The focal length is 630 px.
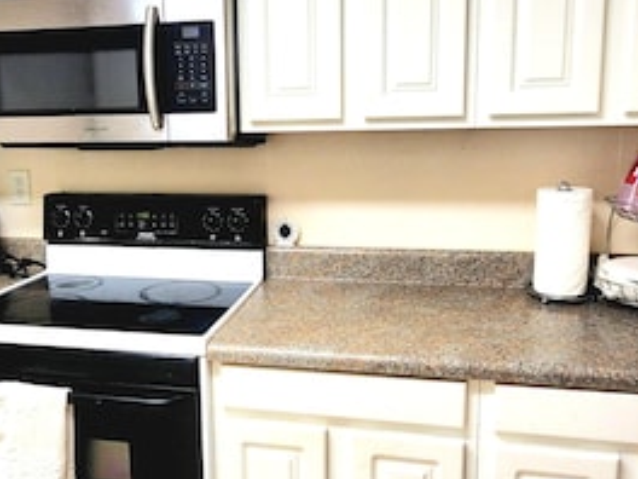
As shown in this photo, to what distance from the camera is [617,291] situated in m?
1.66

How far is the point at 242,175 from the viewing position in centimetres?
202

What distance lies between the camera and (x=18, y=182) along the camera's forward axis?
2.16m

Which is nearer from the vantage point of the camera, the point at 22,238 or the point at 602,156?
the point at 602,156

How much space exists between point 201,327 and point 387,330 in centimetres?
46

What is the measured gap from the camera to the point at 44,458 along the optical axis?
1.52 meters

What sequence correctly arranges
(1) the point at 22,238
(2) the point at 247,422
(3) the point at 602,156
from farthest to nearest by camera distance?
(1) the point at 22,238, (3) the point at 602,156, (2) the point at 247,422

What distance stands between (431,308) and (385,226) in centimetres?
36

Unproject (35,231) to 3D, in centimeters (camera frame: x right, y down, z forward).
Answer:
(-102, -3, 219)

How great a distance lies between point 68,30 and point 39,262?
0.86m

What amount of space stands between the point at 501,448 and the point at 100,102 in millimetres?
1336

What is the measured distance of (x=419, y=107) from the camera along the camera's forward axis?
162 cm

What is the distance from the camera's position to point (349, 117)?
5.45 ft

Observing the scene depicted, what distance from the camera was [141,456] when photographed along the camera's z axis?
151cm

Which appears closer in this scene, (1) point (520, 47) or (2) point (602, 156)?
(1) point (520, 47)

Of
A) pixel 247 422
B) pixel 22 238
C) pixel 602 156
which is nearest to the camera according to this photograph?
pixel 247 422

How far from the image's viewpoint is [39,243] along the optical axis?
2164 mm

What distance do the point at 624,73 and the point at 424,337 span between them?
786 millimetres

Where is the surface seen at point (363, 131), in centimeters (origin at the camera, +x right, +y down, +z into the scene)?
(12, -32, 183)

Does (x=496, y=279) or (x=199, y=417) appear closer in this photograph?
(x=199, y=417)

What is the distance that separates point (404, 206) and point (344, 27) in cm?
59

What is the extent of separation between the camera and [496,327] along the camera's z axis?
155 cm

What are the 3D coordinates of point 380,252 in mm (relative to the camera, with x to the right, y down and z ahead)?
(183, 38, 1948)
